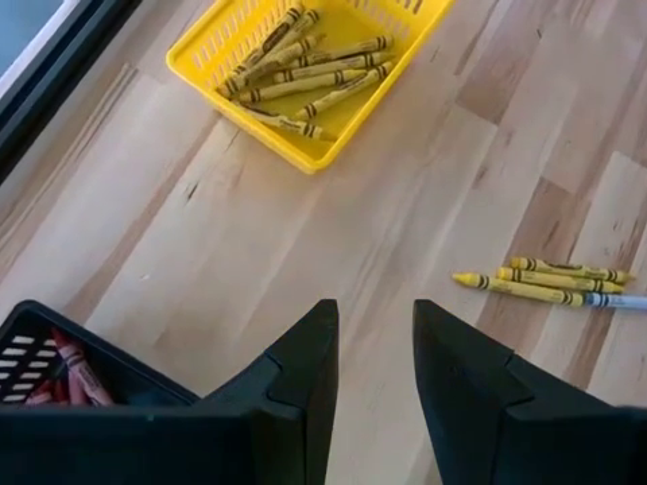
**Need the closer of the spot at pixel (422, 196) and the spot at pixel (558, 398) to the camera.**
spot at pixel (558, 398)

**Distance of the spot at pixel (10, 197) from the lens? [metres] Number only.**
0.287

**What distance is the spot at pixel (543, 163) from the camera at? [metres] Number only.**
0.320

